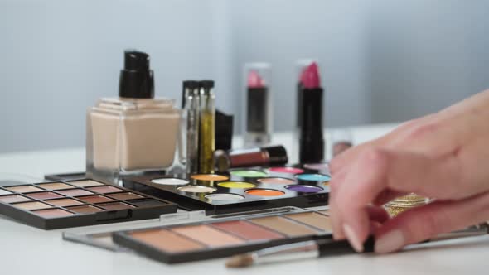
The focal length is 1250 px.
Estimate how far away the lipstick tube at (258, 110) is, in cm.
111.6
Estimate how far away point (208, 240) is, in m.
0.71
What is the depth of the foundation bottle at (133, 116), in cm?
89.4
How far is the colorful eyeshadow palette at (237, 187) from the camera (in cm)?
84.0
